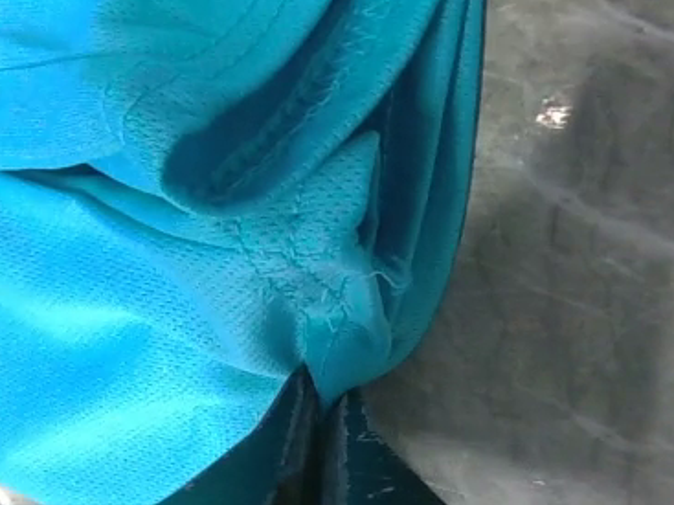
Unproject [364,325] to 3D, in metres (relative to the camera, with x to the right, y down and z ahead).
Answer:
(0.005, 0.014, 0.135)

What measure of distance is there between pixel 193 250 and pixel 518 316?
0.065m

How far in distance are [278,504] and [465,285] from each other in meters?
0.064

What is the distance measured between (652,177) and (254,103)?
68 mm

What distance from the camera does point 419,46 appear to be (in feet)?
0.398

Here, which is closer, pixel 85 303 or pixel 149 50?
pixel 149 50

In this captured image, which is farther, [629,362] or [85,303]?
[85,303]

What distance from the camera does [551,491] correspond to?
0.136 m

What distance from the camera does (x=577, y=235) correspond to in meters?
0.121

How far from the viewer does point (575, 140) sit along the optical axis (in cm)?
11.7

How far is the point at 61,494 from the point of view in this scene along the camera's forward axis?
7.65 inches

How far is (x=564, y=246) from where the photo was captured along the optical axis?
0.122 meters

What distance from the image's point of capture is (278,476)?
90 mm

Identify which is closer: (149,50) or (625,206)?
(625,206)

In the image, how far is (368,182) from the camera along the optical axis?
0.128 meters

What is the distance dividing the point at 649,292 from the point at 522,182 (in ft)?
0.092

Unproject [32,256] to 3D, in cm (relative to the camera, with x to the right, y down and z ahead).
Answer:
(-7.1, 0.1, 16.9)

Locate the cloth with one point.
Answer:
(142,195)
